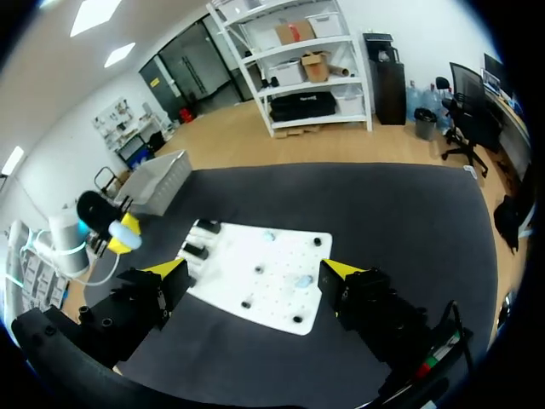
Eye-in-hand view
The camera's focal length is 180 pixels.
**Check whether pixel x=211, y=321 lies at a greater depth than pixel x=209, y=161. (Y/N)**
N

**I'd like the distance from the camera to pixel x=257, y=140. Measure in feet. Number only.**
6.9

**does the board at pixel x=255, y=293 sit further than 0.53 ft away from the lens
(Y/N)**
Y

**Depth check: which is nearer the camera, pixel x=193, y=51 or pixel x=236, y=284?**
pixel x=236, y=284

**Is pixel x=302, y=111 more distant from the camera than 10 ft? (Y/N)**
N

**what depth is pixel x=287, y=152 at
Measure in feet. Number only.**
5.7

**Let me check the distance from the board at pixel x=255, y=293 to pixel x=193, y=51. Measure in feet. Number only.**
13.7

